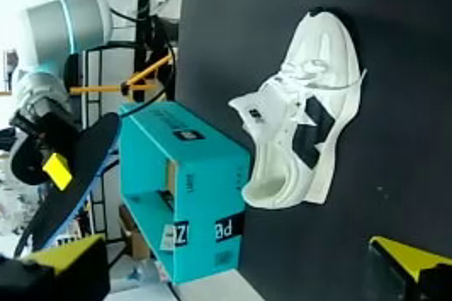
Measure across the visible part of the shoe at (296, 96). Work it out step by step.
Actual size ≈ 27.9 cm
Opposite edges: (257, 206), (327, 13)
Size in pixels = √((327 - 257)² + (206 - 13)²) = 205 px
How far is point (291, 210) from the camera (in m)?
0.600
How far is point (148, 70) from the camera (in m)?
2.731
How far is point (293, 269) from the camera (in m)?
0.605
